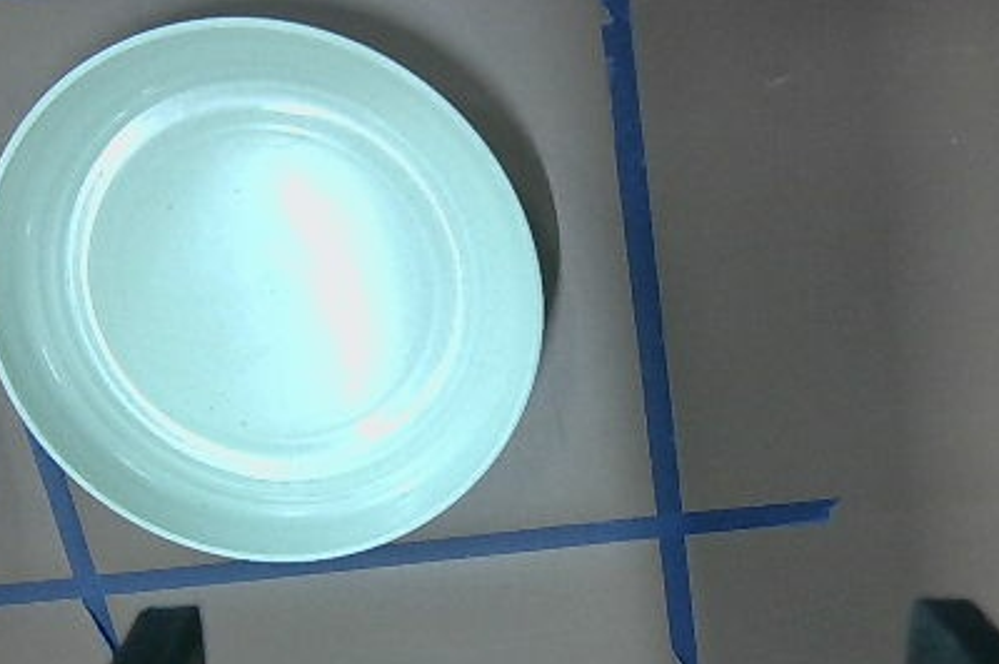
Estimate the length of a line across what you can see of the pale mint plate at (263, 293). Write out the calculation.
True span: about 19.6 cm
Opposite edges: (259, 21), (259, 557)
Span in the image = 557 - 21 = 536 px
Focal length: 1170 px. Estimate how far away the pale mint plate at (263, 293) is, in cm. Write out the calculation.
Distance from the camera = focal length * true span / span in the image = 1170 * 19.6 / 536 = 42.8 cm
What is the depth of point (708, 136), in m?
0.394
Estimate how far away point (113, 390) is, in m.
0.433
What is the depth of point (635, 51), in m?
0.386
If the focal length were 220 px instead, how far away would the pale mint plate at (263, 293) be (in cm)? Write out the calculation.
Distance from the camera = focal length * true span / span in the image = 220 * 19.6 / 536 = 8.0 cm
